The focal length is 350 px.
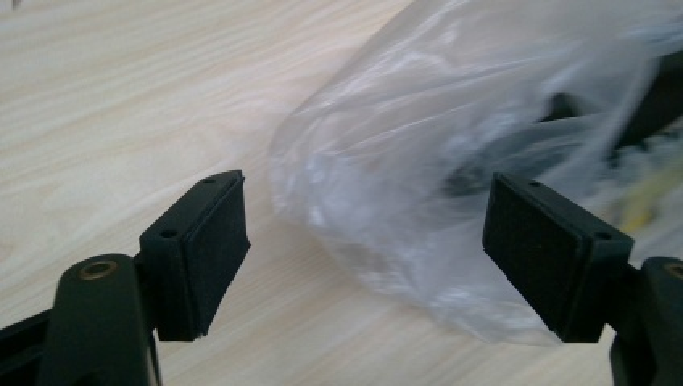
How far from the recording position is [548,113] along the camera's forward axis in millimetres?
223

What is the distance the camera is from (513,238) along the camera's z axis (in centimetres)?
9.3

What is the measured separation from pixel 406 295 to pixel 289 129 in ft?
0.40

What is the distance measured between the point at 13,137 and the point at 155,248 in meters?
0.20

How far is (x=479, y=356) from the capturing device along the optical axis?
0.20 m

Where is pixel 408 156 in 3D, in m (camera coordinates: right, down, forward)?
(0.042, -0.023, 0.219)

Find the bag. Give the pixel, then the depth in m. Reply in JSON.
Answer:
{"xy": [451, 177], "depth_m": 0.218}

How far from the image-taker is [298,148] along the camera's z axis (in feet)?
0.70

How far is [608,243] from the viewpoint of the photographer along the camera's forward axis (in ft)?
0.23

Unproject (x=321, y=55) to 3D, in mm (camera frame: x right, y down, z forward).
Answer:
(-14, -92, 233)

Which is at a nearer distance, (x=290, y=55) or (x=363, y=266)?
(x=363, y=266)

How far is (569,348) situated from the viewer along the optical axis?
20.7 centimetres

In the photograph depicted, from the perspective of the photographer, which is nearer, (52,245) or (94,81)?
(52,245)

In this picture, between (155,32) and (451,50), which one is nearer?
(155,32)

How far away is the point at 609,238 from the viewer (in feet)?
0.23

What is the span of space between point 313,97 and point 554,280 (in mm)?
179

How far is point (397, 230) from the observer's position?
0.21m
